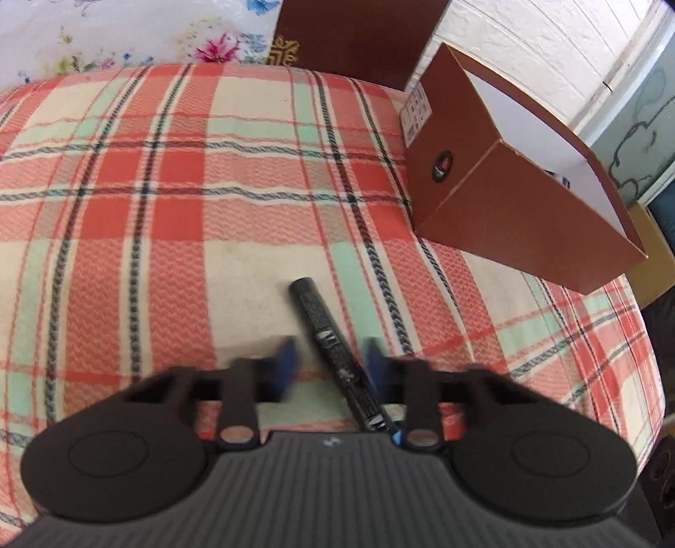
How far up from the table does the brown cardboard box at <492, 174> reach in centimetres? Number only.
10.3

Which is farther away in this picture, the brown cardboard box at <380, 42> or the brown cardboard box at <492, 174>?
brown cardboard box at <380, 42>

